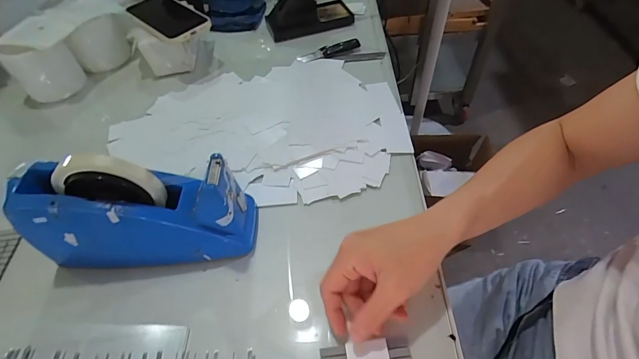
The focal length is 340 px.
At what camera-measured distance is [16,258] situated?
0.375 meters

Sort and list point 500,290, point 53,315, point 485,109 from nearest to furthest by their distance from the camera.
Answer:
point 53,315 < point 500,290 < point 485,109

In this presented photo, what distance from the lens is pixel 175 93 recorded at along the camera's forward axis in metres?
0.550

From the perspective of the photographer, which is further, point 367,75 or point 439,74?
point 439,74

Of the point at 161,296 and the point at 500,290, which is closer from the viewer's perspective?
the point at 161,296

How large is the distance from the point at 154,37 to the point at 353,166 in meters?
0.388

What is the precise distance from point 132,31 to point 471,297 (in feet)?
2.187

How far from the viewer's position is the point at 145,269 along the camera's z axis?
1.175 feet

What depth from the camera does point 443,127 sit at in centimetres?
159.2

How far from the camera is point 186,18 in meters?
0.654

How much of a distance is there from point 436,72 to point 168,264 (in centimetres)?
135.5

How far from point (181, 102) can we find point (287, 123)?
0.586ft

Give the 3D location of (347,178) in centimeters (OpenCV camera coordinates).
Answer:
(3.4, -0.1, 41.3)

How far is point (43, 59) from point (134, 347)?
1.542ft

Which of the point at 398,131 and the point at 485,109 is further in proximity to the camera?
the point at 485,109

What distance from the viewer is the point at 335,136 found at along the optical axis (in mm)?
455

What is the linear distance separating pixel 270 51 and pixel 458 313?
1.685ft

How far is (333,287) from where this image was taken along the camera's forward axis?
291mm

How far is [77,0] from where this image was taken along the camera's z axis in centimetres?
57.8

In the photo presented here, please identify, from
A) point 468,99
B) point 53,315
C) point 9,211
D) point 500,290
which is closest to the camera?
point 9,211

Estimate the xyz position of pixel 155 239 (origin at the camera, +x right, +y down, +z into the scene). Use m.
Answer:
(-0.162, 0.059, 0.333)

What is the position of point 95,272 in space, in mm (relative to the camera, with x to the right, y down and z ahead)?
(-240, 99, 360)

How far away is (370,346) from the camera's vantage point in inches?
11.41
